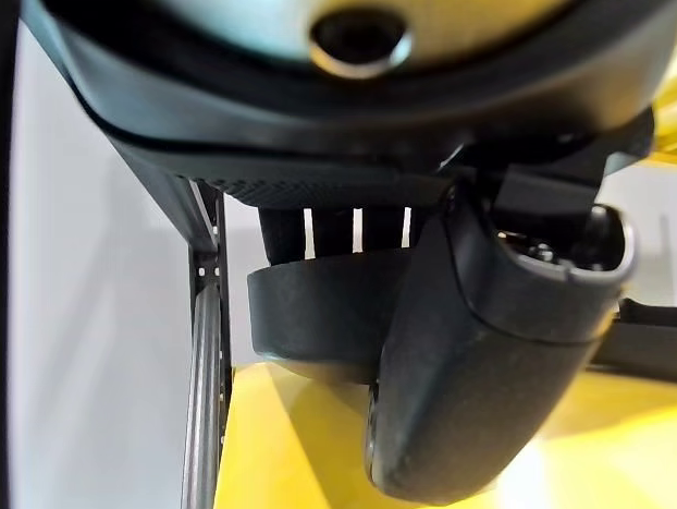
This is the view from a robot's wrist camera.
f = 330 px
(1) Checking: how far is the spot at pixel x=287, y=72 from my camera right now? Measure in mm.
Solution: 50mm
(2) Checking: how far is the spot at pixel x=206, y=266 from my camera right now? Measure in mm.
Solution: 480mm
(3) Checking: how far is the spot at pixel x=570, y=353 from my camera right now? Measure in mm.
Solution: 60mm
